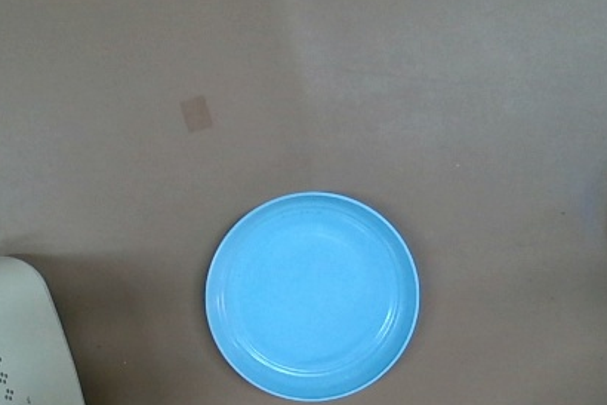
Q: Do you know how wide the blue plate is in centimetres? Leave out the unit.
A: 19.9
